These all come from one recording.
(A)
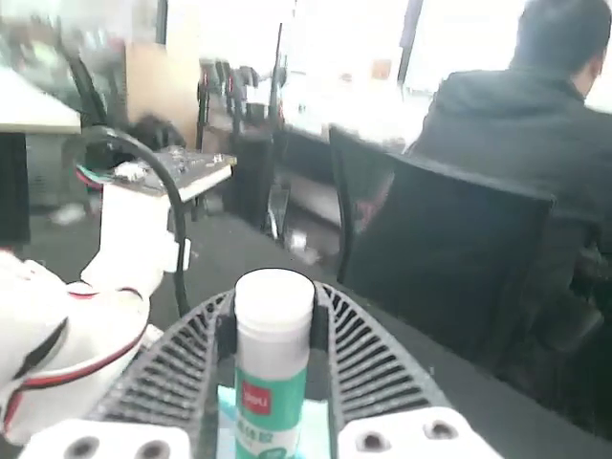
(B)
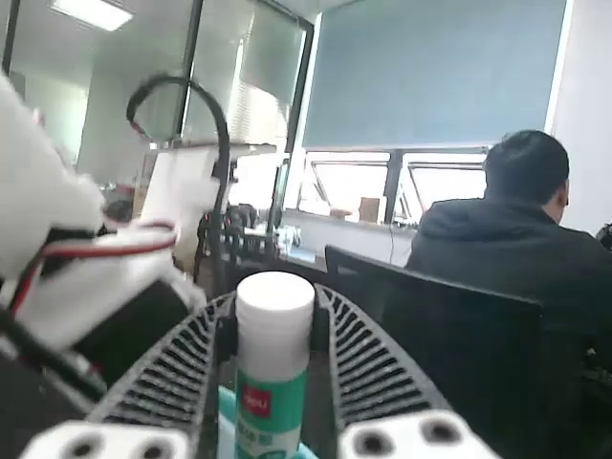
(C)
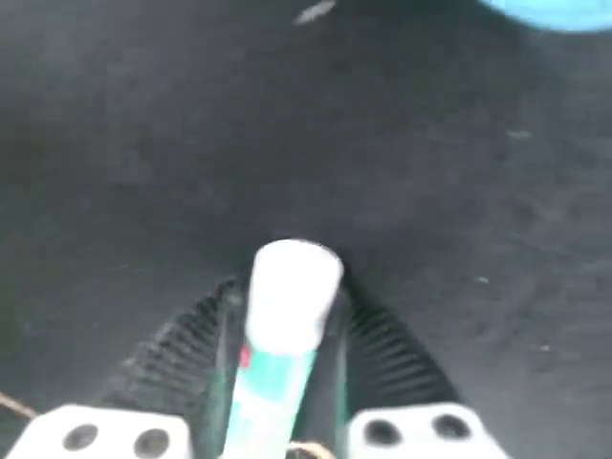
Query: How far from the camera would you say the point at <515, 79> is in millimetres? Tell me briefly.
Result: Estimated at 95 mm.
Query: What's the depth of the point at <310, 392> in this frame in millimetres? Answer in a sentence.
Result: The point at <310, 392> sits about 137 mm away.
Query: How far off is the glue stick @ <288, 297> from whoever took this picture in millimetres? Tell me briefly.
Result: About 112 mm.
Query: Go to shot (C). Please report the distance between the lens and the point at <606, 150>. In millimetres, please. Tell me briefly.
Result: 101 mm.
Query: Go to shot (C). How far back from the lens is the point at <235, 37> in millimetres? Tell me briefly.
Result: About 92 mm.
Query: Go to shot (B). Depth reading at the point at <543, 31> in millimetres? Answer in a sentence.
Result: The depth is 2342 mm.
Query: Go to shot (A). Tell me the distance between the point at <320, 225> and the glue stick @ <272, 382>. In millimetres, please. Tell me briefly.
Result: About 1868 mm apart.
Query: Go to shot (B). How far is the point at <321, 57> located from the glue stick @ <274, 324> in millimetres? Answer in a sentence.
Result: That's roughly 3640 mm.
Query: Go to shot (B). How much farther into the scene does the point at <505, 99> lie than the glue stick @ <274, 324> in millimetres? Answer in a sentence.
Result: That's about 2311 mm.
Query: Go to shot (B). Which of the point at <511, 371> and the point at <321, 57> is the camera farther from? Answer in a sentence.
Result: The point at <321, 57> is the more distant one.
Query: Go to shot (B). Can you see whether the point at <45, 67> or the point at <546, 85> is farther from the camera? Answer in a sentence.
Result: My answer is the point at <45, 67>.
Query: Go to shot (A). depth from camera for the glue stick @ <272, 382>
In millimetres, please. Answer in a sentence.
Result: I'd say 124 mm.
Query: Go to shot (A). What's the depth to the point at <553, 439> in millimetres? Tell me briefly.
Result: About 378 mm from the camera.
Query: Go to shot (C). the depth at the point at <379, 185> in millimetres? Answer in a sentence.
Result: It's about 107 mm away.
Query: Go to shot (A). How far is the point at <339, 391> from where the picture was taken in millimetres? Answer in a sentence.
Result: Its depth is about 90 mm.
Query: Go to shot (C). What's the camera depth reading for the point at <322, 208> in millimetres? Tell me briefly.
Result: Looks like 111 mm.
